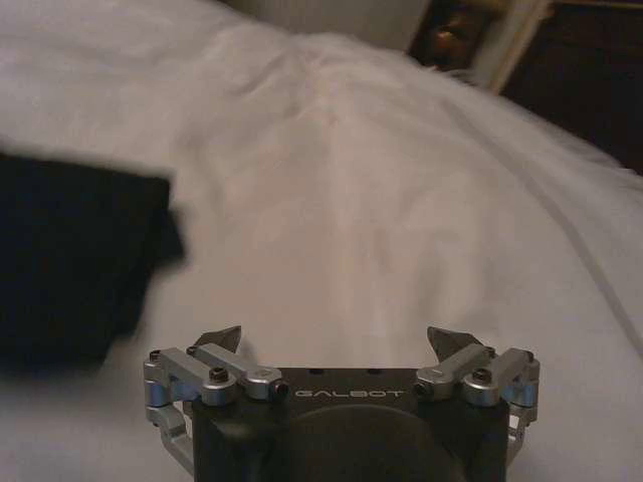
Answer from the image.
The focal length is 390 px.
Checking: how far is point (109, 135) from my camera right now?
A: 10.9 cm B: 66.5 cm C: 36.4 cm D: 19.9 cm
C
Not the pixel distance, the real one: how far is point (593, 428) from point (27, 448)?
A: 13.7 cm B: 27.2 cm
B
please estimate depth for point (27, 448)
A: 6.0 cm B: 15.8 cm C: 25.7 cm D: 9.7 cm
B
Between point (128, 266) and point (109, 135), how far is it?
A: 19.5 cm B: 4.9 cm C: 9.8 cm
A
